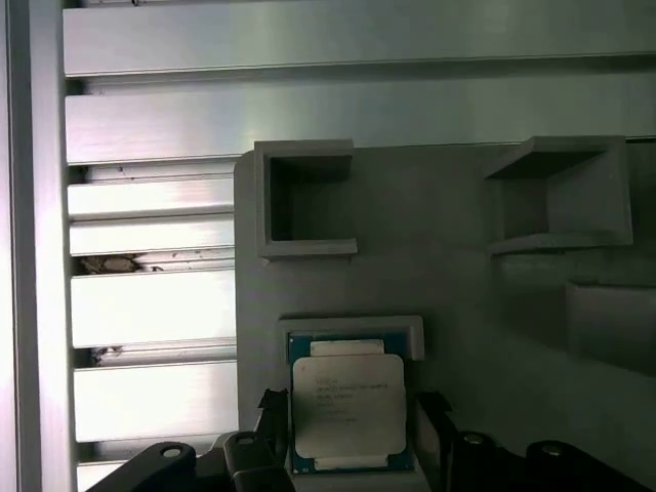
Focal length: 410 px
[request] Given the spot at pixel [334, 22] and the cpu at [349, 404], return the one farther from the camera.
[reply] The spot at pixel [334, 22].
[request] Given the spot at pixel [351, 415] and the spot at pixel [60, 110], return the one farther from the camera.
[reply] The spot at pixel [60, 110].
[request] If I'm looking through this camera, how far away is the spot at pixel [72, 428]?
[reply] 17.1 centimeters.
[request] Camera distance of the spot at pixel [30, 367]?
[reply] 17.2 centimeters.
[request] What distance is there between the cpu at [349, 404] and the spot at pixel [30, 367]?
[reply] 13.7 centimeters.
